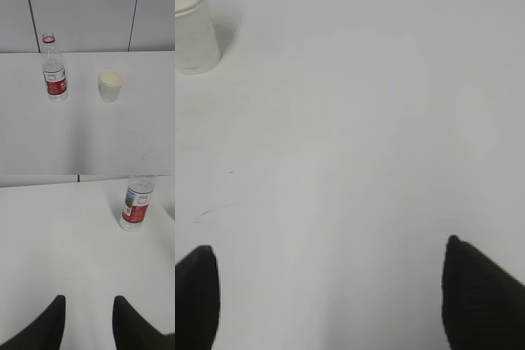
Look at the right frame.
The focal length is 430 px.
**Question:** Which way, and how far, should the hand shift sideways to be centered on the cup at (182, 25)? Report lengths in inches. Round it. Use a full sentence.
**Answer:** The side offset from the fingertips to the cup at (182, 25) works out to 5 in left.

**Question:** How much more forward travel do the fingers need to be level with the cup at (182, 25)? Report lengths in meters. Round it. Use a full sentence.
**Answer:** The cup at (182, 25) lies ahead of the gripper tips, along the gripper axis, by 0.34 m.

